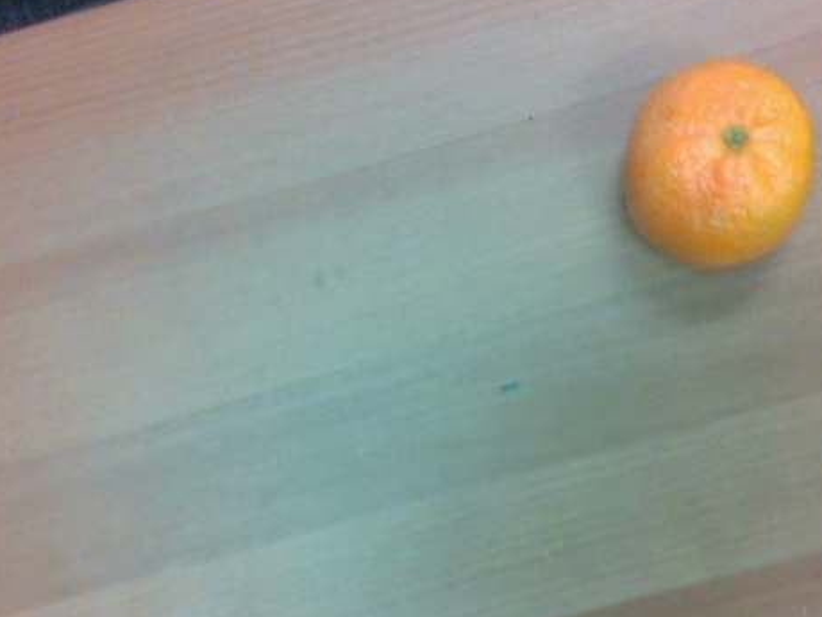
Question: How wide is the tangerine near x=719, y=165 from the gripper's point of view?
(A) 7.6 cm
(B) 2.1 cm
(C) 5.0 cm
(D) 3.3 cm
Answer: C

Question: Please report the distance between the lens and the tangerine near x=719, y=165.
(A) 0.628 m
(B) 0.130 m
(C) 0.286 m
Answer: C

